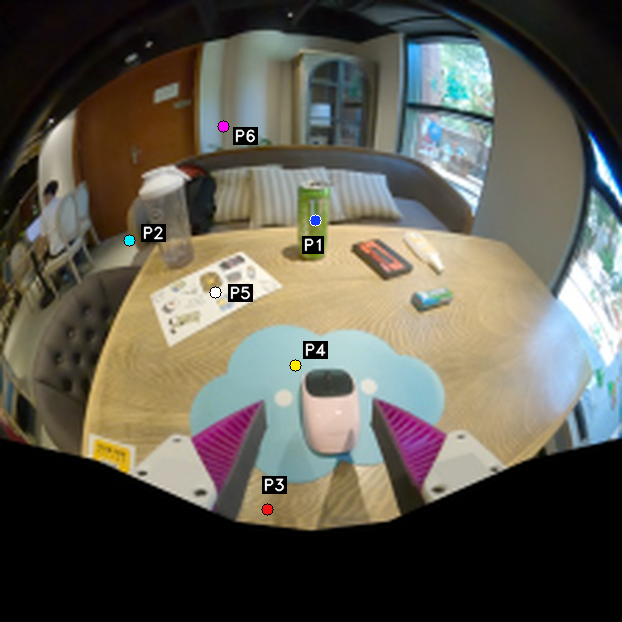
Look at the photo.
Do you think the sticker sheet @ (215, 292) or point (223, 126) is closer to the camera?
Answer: sticker sheet @ (215, 292)
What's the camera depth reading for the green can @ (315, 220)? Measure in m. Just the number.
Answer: 0.420
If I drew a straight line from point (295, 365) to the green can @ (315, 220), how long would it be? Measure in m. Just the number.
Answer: 0.260
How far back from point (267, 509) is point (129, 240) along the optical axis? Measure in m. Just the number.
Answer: 2.065
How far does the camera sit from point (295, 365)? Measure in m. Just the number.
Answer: 0.307
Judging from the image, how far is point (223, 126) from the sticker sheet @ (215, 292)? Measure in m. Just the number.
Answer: 2.701
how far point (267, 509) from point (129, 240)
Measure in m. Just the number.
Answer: 3.192
